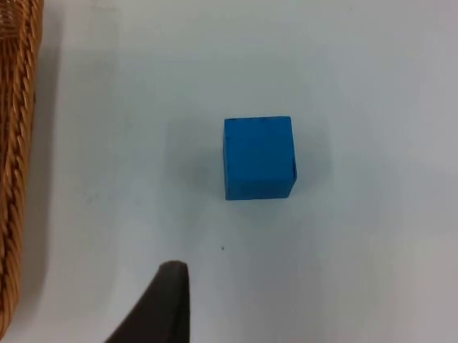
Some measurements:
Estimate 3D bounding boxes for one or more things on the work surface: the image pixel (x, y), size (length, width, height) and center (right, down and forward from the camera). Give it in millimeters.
blue cube: [259, 154]; [50, 50, 53]; [21, -6, 379] mm

